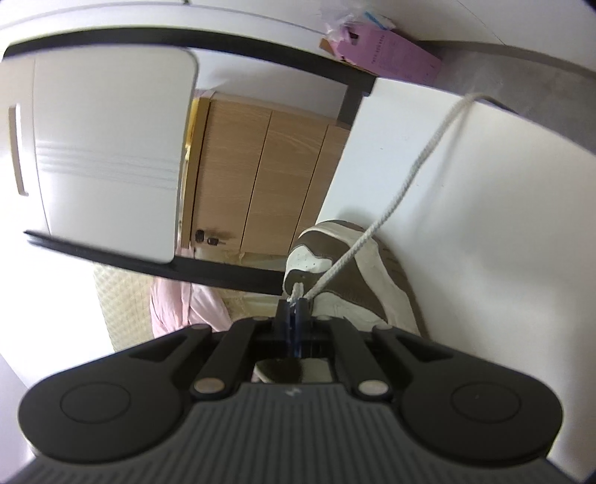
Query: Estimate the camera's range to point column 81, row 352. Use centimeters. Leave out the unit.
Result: 148.6
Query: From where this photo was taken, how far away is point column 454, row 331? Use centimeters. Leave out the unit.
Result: 14.2
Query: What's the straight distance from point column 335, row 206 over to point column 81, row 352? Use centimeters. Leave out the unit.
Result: 215.6
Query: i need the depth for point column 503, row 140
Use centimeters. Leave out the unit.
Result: 11.5
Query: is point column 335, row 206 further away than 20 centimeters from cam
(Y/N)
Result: Y
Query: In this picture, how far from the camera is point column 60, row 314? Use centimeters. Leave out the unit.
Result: 127.0
